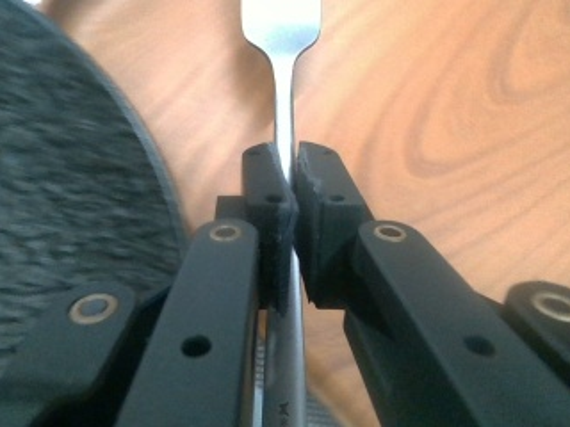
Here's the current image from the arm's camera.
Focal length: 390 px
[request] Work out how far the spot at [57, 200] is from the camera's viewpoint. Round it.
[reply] 11 centimeters from the camera.
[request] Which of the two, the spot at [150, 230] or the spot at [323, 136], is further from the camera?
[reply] The spot at [323, 136] is farther.
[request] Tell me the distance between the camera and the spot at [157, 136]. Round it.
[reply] It's about 12 centimeters away.
